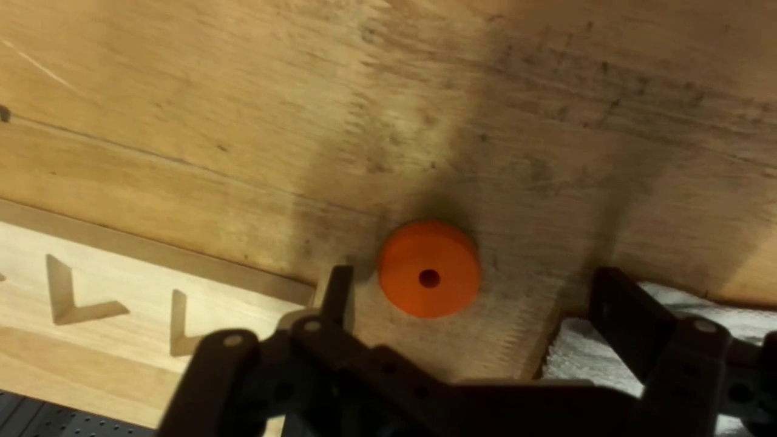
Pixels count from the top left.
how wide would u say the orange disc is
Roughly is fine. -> ~0.04 m
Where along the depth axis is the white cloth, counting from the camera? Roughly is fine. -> ~0.16 m
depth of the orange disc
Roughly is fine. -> ~0.15 m
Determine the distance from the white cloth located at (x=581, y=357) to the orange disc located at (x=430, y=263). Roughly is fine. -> ~0.07 m
